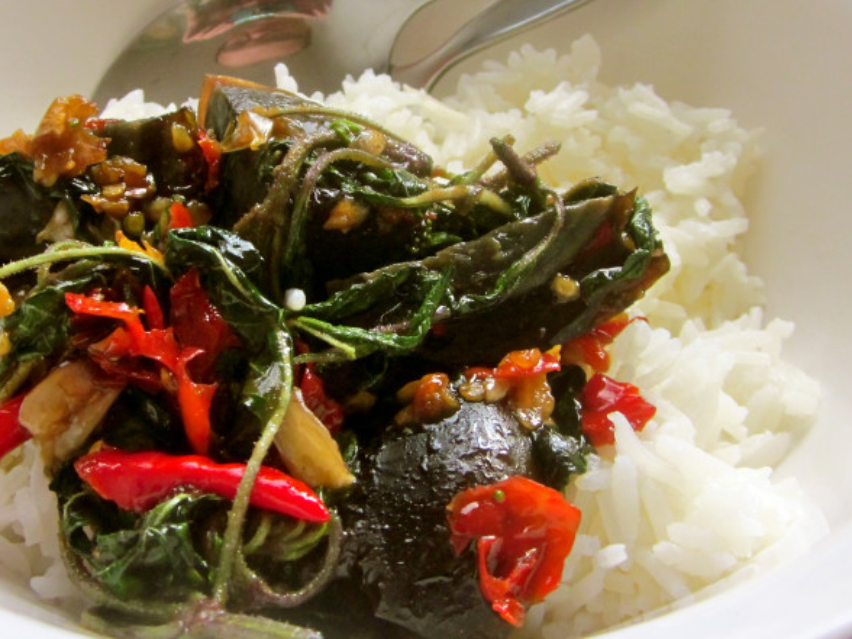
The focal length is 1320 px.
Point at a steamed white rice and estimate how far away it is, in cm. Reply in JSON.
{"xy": [675, 357], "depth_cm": 22.0}
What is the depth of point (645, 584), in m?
0.190
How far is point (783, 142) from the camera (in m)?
0.251
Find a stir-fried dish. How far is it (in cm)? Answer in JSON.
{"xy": [283, 364], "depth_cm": 19.4}
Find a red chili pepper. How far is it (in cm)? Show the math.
Location: (196, 477)
Endpoints: (74, 467), (320, 500)
Span in the image = sqrt((320 - 74)^2 + (500 - 467)^2) = 248 px
True span: about 3.5 cm
Distance from the camera = focal length * true span / span in the image = 1320 * 3.5 / 248 = 18.6 cm
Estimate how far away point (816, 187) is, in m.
0.240
